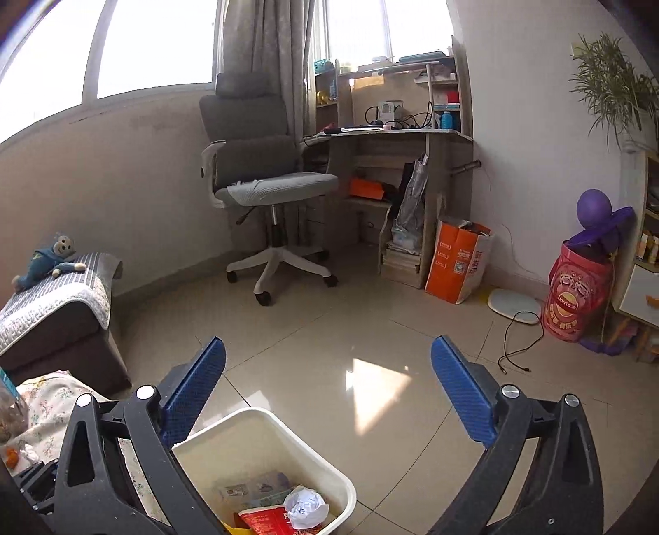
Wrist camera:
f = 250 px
Checking: how far is pixel (x=288, y=277) from my camera right now, in cm? Round it. Reply in plain English.

The distance between the camera and pixel (x=288, y=277) comes out to 129 cm.

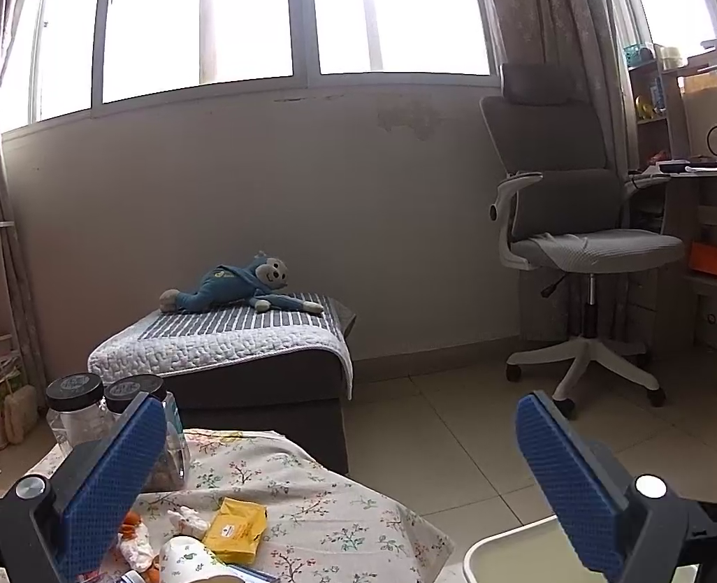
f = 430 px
Checking: how far is pixel (x=472, y=426) from my camera right now, in cm? Round it. Reply in plain English.

The distance between the camera and pixel (x=472, y=426) comes out to 117 cm.

